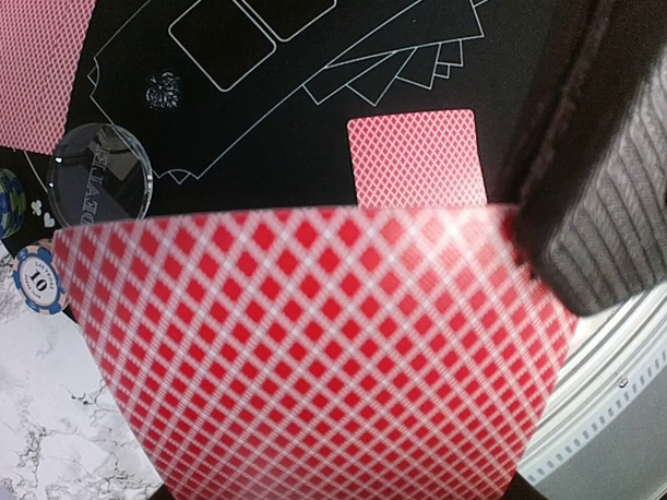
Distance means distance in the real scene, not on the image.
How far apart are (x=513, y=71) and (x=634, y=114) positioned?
172mm

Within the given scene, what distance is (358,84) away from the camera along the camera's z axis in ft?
0.516

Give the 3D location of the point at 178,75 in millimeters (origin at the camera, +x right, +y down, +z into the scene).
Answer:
(-72, -81, 149)

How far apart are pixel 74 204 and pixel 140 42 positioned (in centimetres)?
8.6

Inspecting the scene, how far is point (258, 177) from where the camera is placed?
166mm

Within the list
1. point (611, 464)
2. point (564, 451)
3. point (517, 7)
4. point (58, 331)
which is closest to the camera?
point (517, 7)

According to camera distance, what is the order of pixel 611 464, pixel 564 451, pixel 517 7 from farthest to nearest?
1. pixel 611 464
2. pixel 564 451
3. pixel 517 7

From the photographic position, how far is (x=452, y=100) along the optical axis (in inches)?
6.37

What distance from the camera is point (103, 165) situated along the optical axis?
15.0 cm

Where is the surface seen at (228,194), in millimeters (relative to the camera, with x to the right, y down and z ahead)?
(-49, -26, 168)

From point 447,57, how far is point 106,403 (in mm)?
288

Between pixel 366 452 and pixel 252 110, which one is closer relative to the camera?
pixel 366 452

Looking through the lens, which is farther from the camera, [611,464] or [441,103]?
[611,464]

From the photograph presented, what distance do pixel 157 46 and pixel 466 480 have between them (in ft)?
0.639

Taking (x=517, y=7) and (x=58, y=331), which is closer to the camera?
(x=517, y=7)

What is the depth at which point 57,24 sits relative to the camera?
0.429ft

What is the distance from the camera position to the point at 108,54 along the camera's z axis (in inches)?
5.54

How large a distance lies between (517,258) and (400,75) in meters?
0.146

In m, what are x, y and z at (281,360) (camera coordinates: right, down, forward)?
(-0.006, 0.013, 0.041)

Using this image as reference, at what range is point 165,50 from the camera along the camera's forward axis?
14.4 cm

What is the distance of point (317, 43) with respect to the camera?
150 mm

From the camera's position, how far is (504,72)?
158 mm

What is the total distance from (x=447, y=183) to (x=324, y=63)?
0.082 m
